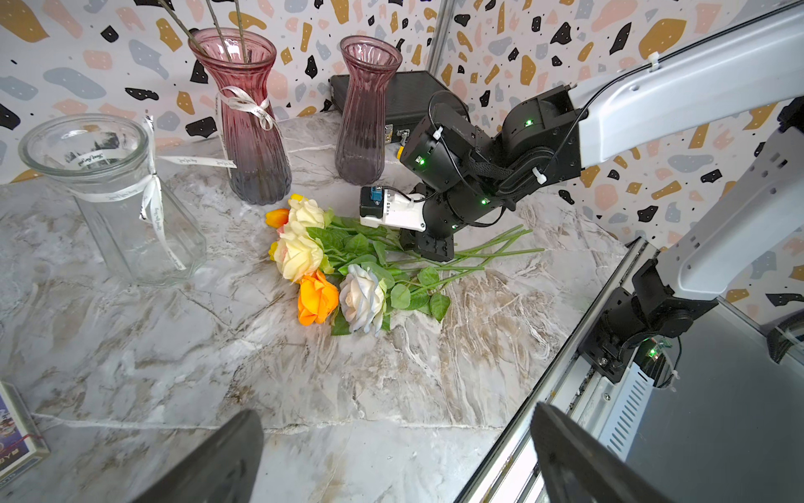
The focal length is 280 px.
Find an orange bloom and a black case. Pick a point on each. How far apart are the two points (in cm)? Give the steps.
Orange bloom: pixel (316, 292), depth: about 37.9 cm
Black case: pixel (411, 86), depth: about 72.5 cm
Difference across the image: about 48.3 cm
Depth difference = 72.5 - 37.9 = 34.6 cm
Straight-line distance = sqrt(difference across the image^2 + depth difference^2) = sqrt(48.3^2 + 34.6^2) = 59.4 cm
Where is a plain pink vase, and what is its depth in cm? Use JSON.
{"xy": [372, 58], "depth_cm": 45.3}
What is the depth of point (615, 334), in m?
0.478
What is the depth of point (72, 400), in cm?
29.8
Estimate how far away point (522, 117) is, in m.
0.276
